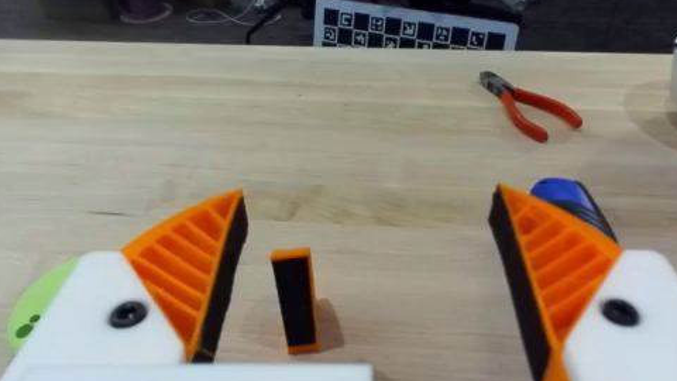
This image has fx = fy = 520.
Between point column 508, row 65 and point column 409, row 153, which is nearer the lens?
When point column 409, row 153 and point column 508, row 65 are compared by distance to the camera, the closer is point column 409, row 153.
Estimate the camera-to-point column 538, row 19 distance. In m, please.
The camera sees point column 538, row 19 at a depth of 2.89 m.
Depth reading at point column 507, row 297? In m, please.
The distance between the lens and point column 507, row 297 is 0.35 m.
